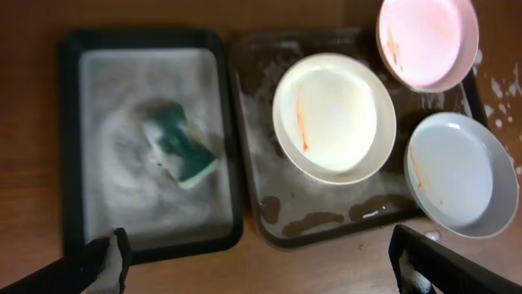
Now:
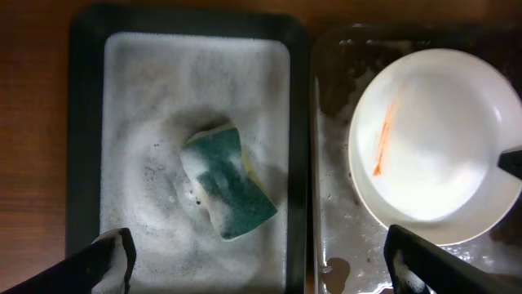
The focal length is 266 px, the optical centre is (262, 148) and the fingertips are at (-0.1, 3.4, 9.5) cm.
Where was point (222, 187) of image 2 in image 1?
[175, 145]
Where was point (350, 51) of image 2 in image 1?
[257, 51]
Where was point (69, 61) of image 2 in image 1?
[57, 69]
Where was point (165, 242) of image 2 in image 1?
[136, 198]
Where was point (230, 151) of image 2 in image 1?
[178, 119]
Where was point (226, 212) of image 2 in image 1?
[179, 163]
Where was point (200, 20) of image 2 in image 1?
[149, 37]
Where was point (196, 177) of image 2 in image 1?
[155, 140]
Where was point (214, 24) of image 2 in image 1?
[159, 40]
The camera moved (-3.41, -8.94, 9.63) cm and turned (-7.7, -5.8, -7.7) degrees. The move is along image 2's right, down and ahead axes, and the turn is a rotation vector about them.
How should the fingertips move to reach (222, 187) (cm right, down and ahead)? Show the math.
Match in image 1: (175, 145)
Lens distortion: small
Without the rotation = (175, 145) rotated by (7.7, 5.8, 7.7) degrees = (207, 100)
Shift in y = 100 - 187 = -87 px
Pixels from centre = 100 - 148 = -48 px
Depth = (focal length * move down - pixels from centre * move ahead) / shift = (266 * (-8.94) - (-48) * 9.63) / (-87) = (-2378.04 - (-462.24)) / (-87) = -1915.8 / (-87) = 22.0 cm
Right of the camera = (x - centre x) * depth / focal length = (222 - 262) * 22.0 / 266 = -3.3 cm
Down from the camera = (y - centre y) * depth / focal length = (187 - 148) * 22.0 / 266 = 3.2 cm
Offset = (right, down, depth) - fingertips = (-3.3, 3.2, 22.0) - (-0.1, 3.4, 9.5) = (-3.2, -0.2, 12.5) cm
If I closed now, would that point be between the fingertips? no
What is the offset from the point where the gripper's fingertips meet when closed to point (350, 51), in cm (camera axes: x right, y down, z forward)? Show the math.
Match in image 1: (257, 51)
Lens distortion: small
Without the rotation = (257, 51) rotated by (7.7, 5.8, 7.7) degrees = (301, 10)
Shift in x = 301 - 350 = -49 px
Pixels from centre = 301 - 262 = 39 px
Depth = (focal length * move right - pixels from centre * move ahead) / shift = (266 * (-3.41) - 39 * 9.63) / (-49) = (-907.06 - 375.57) / (-49) = -1282.63 / (-49) = 26.2 cm
Right of the camera = (x - centre x) * depth / focal length = (350 - 262) * 26.2 / 266 = 8.7 cm
Down from the camera = (y - centre y) * depth / focal length = (51 - 148) * 26.2 / 266 = -9.6 cm
Offset = (right, down, depth) - fingertips = (8.7, -9.6, 26.2) - (-0.1, 3.4, 9.5) = (8.8, -13.0, 16.7) cm
If I closed now, would that point be between the fingertips? no
